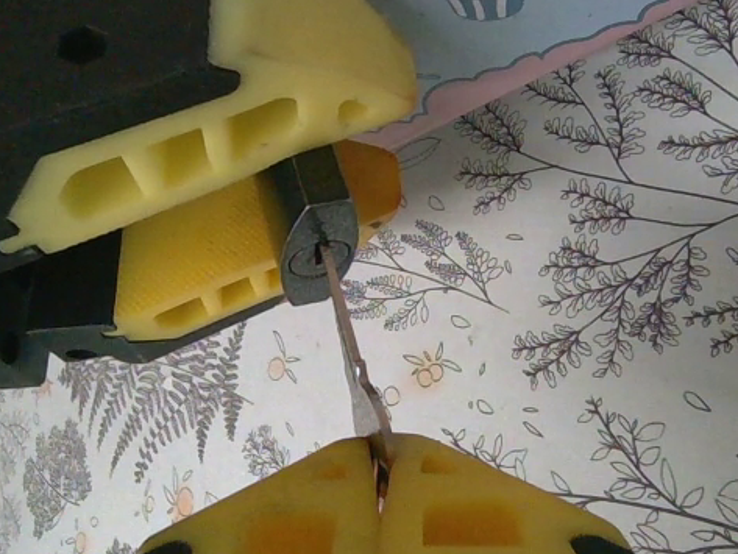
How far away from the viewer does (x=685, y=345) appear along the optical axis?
13.0 centimetres

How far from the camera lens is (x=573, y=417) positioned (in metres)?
0.14

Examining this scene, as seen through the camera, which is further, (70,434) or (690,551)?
(70,434)

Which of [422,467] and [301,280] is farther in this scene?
[301,280]

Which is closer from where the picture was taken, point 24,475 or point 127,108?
point 127,108

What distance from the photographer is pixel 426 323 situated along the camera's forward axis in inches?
6.91

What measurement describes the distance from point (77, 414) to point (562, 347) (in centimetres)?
25.2

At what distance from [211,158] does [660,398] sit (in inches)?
4.15

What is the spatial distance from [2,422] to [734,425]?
383mm

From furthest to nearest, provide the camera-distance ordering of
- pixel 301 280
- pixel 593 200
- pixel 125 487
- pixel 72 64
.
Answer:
pixel 125 487, pixel 593 200, pixel 301 280, pixel 72 64

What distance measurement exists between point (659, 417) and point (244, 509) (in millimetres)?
96

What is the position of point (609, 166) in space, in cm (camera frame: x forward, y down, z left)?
(14.8, -2.7, -5.9)

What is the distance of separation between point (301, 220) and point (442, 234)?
8.9 cm

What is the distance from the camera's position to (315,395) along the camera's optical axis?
0.20 meters

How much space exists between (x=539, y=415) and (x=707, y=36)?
0.10m

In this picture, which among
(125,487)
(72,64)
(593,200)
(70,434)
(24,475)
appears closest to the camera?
(72,64)

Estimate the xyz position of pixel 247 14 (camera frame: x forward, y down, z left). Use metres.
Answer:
(0.075, -0.033, 0.015)

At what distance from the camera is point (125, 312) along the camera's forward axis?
0.11 metres

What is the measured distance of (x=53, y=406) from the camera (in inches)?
12.73

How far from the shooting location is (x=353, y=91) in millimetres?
89

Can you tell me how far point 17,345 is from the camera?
0.388ft

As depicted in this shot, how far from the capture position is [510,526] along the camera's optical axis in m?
0.07

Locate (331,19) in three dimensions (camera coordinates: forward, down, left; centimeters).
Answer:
(8.8, -3.8, 0.6)
